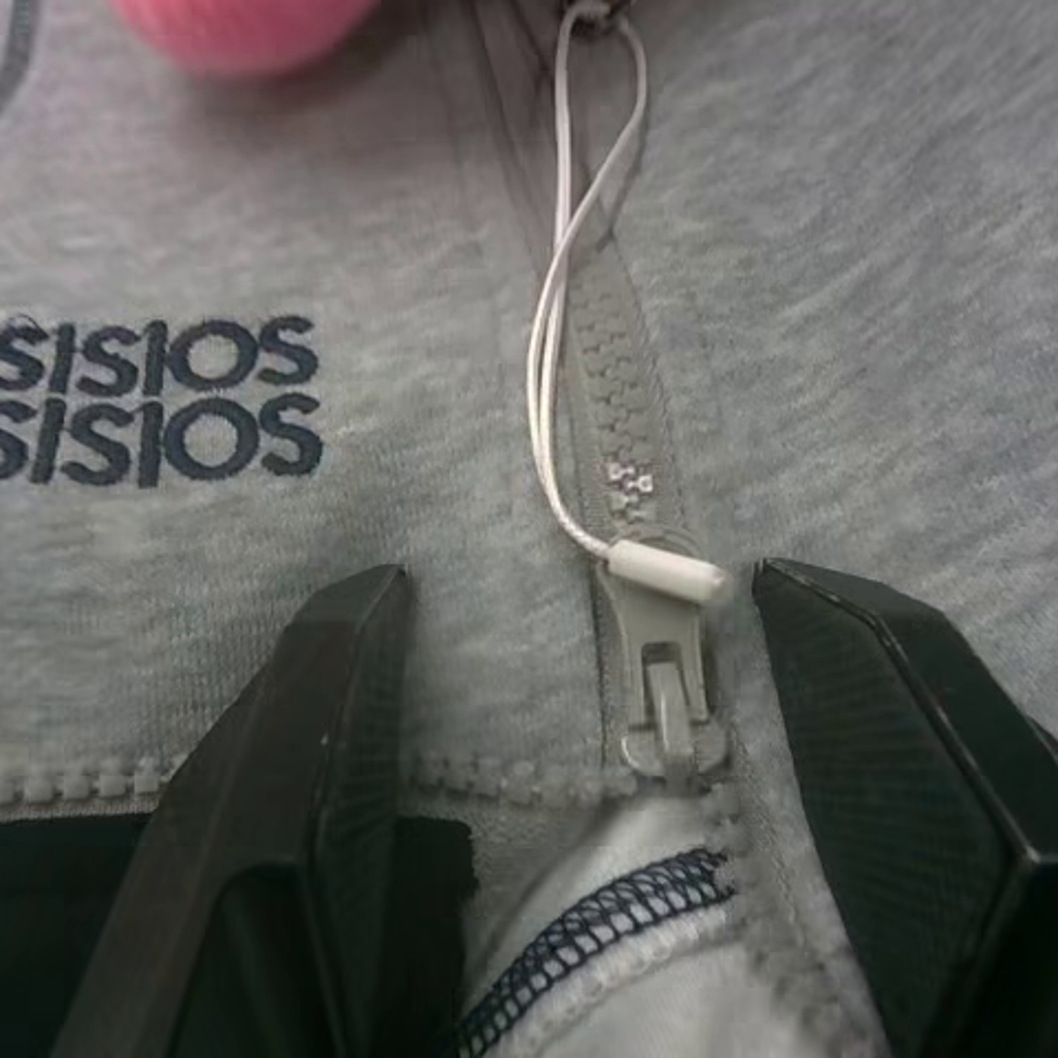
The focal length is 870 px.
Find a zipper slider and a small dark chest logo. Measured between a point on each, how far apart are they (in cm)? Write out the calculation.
Zipper slider: at (675, 739), depth ~ 9.4 cm
Small dark chest logo: at (87, 419), depth ~ 11.1 cm
Gap across the image ~ 8.1 cm
Depth gap = 11.1 - 9.4 = 1.7 cm
Total distance = sqrt(gap across the image**2 + depth gap**2) = sqrt(8.1**2 + 1.7**2) = 8.3 cm
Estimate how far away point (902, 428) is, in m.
0.109
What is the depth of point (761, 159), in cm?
12.8
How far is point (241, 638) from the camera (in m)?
0.099
